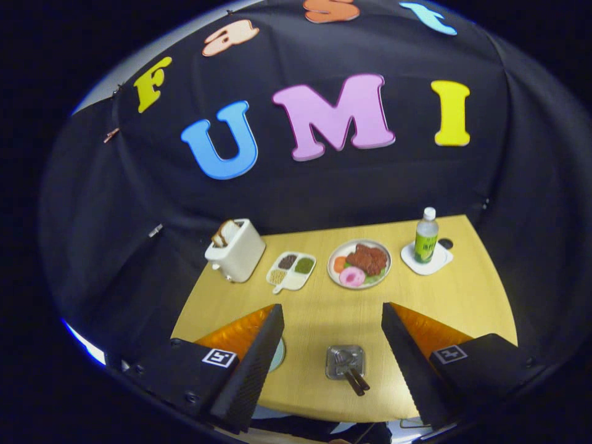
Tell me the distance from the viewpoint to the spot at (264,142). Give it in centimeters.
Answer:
68.2
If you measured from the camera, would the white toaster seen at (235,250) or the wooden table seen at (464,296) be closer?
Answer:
wooden table
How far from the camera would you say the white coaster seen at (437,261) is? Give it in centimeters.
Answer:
47.6
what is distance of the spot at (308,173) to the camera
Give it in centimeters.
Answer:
73.5
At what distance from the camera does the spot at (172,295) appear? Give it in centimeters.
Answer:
97.5
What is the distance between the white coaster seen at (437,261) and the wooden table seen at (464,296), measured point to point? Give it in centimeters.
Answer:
15.6
